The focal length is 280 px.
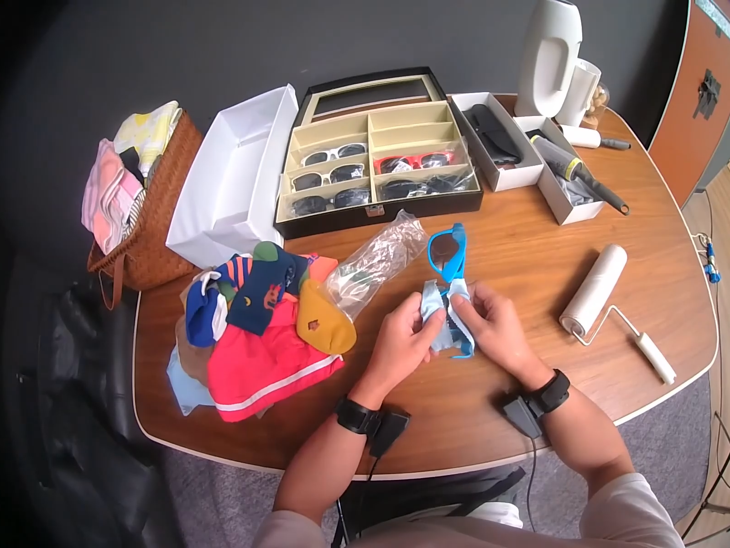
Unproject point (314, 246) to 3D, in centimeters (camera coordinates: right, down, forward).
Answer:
(-8.6, -4.6, 46.9)

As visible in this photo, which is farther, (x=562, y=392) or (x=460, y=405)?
(x=460, y=405)

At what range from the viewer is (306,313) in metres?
0.38

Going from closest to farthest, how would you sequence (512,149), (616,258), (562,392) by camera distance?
(562,392)
(616,258)
(512,149)

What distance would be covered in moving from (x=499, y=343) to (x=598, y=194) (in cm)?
31.1

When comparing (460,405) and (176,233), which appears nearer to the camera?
(460,405)

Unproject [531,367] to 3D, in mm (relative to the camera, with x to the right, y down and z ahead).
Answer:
(192, 110, 275)

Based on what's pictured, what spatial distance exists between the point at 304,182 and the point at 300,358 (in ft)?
1.04

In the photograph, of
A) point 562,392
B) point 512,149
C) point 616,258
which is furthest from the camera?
point 512,149

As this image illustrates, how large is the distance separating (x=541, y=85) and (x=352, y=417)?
25.53 inches

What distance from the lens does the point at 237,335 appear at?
0.34m

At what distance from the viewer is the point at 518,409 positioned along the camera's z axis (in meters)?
0.28

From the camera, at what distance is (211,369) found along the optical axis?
31.8cm

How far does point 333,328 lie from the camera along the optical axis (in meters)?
0.39

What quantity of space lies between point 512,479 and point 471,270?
423 millimetres

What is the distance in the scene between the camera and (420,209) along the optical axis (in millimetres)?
424

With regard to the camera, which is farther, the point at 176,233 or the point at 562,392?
the point at 176,233

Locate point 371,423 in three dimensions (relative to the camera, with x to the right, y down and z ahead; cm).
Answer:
(0.4, 18.3, 31.2)

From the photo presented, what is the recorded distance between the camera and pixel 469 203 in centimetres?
40.9

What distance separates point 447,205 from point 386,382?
0.907 ft

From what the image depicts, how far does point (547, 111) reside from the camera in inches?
16.37

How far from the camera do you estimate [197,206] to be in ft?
1.66

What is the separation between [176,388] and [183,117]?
57.6 centimetres
